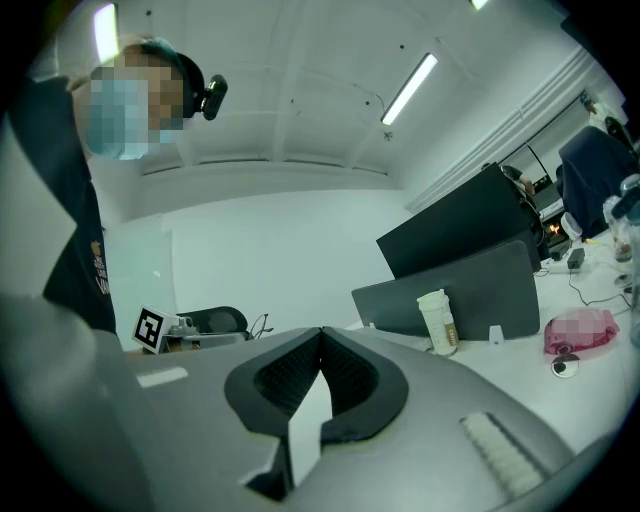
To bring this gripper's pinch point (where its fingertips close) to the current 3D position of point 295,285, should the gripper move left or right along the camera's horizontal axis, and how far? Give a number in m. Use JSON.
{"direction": "left", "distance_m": 0.304}

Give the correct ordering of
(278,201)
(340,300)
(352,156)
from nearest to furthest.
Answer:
1. (340,300)
2. (278,201)
3. (352,156)

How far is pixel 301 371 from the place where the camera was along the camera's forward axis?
79 millimetres

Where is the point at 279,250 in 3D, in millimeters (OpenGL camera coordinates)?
(-528, 27, -1815)

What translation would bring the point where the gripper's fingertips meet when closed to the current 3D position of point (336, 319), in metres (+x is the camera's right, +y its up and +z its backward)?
(0.170, -0.725, -1.561)

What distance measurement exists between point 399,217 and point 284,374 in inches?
126.55

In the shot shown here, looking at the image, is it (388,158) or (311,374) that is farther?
(388,158)

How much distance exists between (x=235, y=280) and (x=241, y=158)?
2208mm

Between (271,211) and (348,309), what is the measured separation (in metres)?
1.654

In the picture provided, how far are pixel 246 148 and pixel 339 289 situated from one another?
9.374ft

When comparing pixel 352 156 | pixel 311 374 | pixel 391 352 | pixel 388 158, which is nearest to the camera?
pixel 391 352

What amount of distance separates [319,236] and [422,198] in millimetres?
2356

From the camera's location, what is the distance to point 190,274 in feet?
4.563

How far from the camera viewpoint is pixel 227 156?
7.257 ft

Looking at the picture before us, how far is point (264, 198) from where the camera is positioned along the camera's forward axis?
2.080m

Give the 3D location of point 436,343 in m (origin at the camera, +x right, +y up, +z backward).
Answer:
(0.328, -0.262, -0.335)

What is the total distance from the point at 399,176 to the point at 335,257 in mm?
2720

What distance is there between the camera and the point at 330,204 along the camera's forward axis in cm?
238.1

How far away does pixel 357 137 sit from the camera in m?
2.500

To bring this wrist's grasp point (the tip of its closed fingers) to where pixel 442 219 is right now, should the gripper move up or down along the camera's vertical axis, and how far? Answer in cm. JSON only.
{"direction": "up", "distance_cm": 17.4}

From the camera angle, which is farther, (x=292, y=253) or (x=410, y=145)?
(x=410, y=145)

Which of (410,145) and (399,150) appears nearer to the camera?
(410,145)

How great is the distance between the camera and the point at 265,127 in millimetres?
1970

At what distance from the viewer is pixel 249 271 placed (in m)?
1.615

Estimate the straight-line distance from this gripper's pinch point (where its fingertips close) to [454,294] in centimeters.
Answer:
46.1

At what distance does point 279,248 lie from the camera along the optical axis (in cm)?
182.5

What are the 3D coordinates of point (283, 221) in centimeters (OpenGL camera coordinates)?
(-53.2, 42.6, -200.2)
